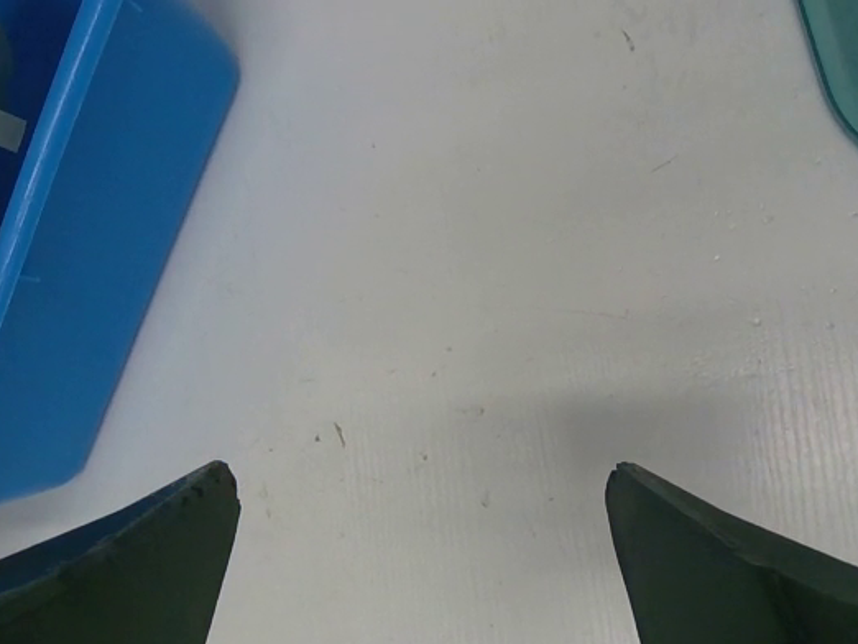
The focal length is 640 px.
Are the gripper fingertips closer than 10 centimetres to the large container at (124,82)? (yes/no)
no
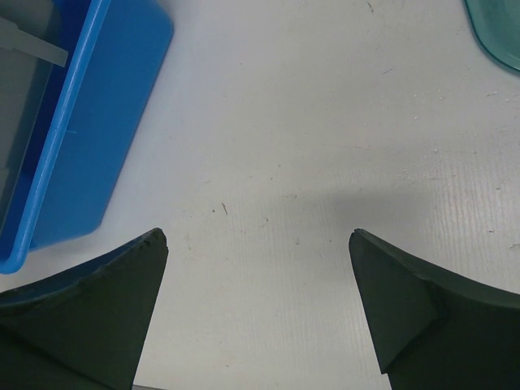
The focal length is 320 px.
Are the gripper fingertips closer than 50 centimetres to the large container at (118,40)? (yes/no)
yes
